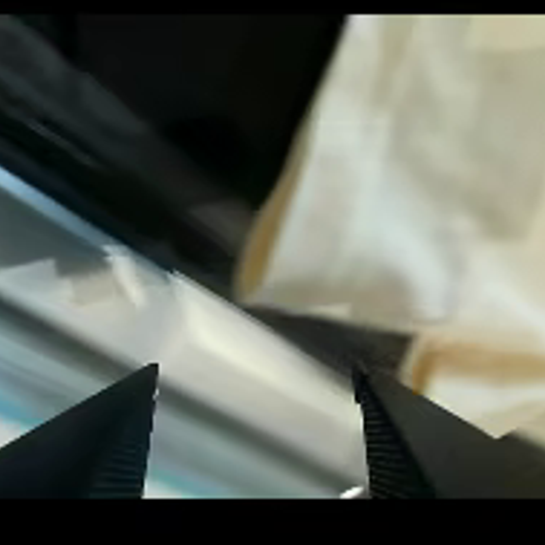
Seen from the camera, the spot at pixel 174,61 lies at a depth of 16 cm.
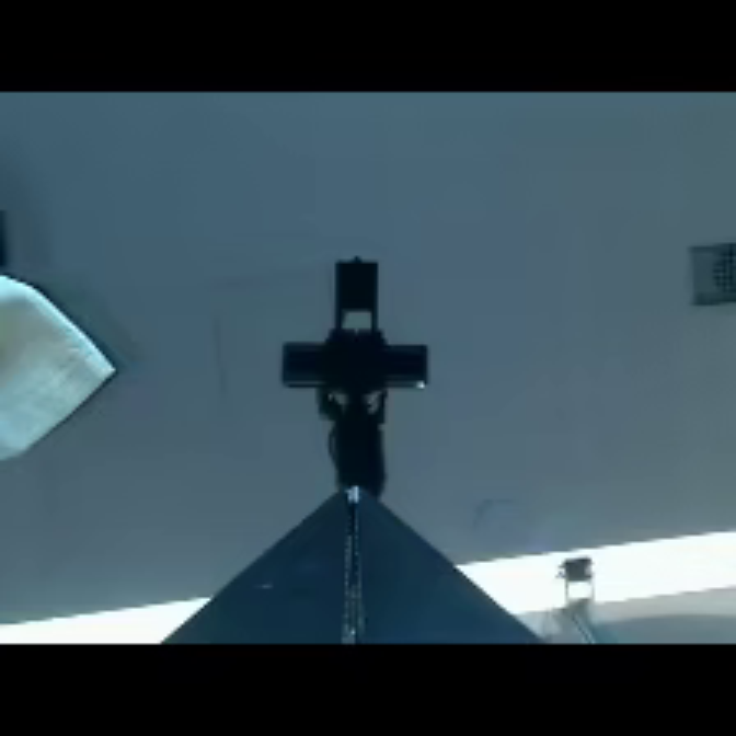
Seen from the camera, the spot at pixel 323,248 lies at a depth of 41 cm.
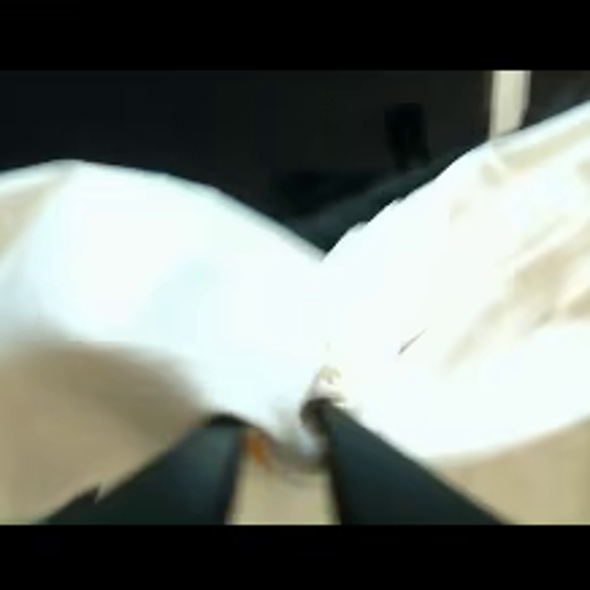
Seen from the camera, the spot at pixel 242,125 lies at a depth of 28 cm.
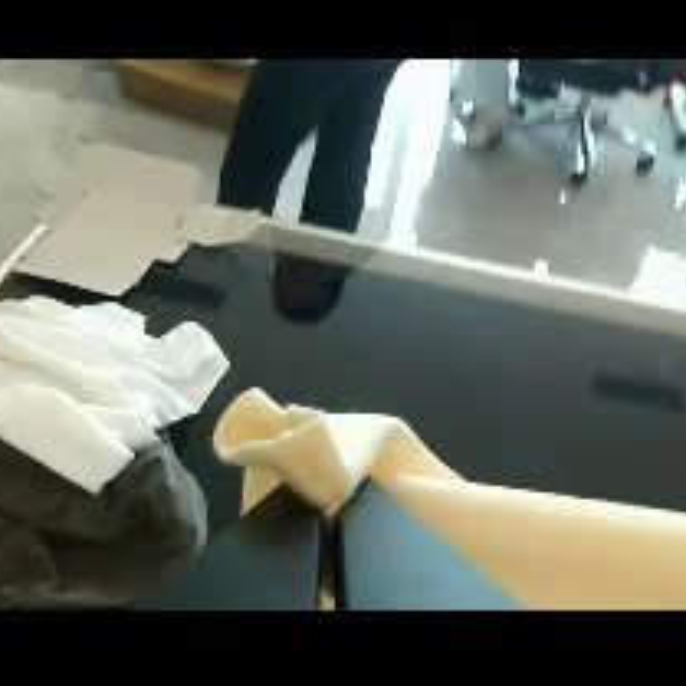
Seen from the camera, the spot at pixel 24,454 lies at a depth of 68 cm.
